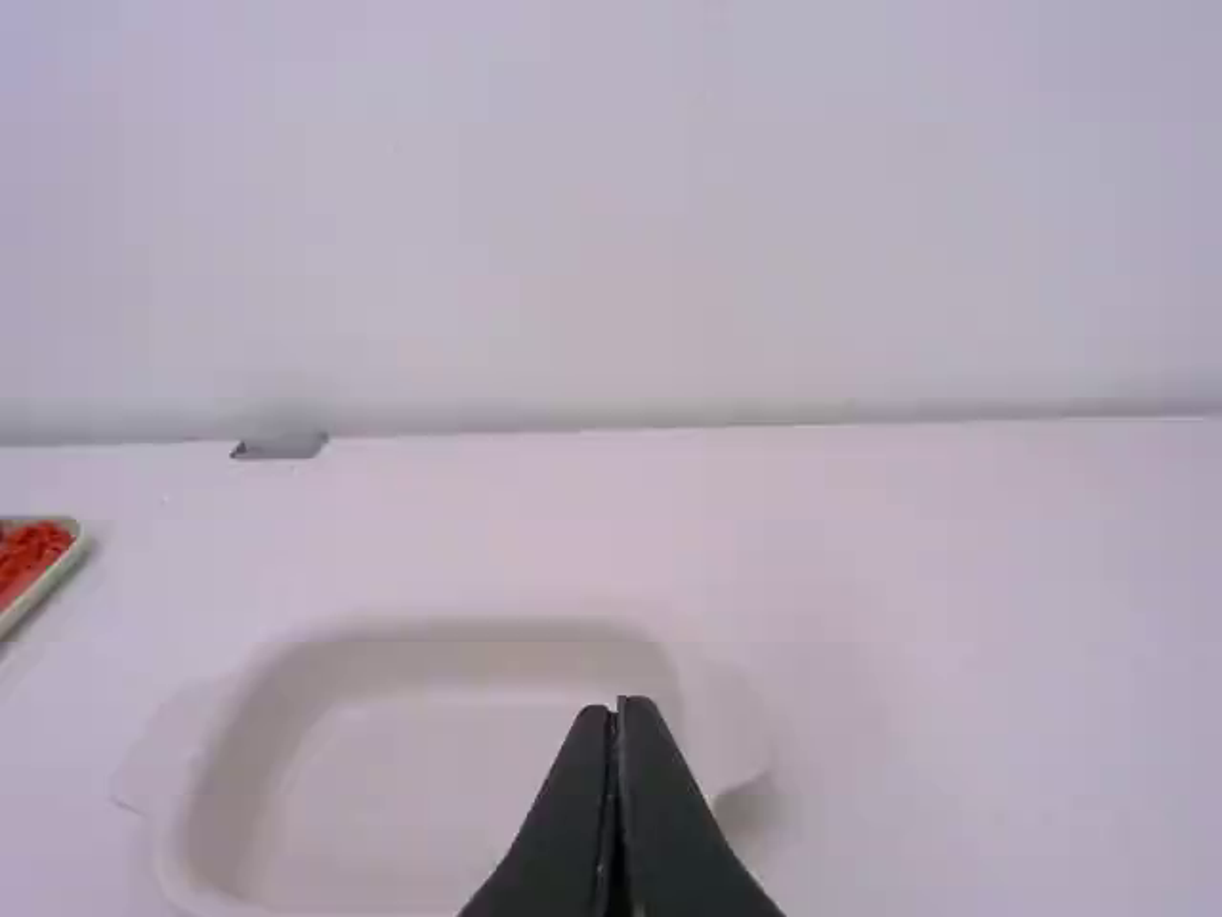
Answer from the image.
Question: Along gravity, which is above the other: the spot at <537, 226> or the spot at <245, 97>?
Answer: the spot at <245, 97>

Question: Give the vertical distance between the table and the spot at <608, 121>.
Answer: 215 mm

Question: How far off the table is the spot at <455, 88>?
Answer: 238 mm

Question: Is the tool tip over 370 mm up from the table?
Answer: no

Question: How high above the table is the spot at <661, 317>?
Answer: 81 mm

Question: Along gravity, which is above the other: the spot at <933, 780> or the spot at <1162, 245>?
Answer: the spot at <1162, 245>

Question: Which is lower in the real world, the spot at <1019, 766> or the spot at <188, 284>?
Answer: the spot at <1019, 766>

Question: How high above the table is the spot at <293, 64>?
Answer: 255 mm

